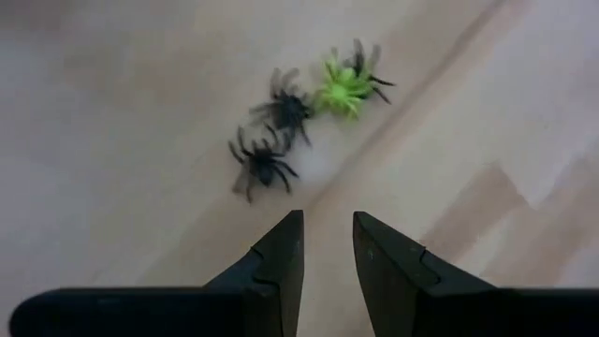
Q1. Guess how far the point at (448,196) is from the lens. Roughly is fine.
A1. It's about 6 inches away.

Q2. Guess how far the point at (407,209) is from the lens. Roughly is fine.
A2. It's about 6 inches away.

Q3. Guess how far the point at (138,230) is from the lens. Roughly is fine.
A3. It's about 5 inches away.

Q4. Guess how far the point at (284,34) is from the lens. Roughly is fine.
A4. It's about 5 inches away.

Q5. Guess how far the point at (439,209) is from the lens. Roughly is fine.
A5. It's about 6 inches away.

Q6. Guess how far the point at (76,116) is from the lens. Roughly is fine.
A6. It's about 4 inches away.

